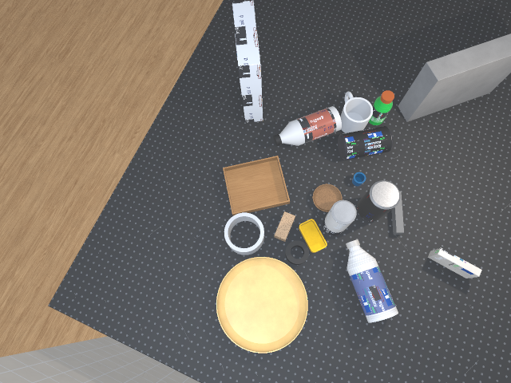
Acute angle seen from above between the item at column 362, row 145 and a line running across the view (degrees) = 10
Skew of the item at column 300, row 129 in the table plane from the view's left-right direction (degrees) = 21
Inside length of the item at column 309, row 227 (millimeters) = 70
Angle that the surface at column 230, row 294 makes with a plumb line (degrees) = 89
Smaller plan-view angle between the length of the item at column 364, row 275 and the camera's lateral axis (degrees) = 72
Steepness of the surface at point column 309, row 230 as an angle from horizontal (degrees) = 0
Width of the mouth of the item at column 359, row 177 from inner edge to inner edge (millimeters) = 23
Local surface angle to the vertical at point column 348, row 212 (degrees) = 90
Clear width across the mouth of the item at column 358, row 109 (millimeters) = 63
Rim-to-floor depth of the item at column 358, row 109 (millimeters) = 63
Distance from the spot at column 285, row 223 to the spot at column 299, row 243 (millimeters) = 58
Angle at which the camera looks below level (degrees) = 72
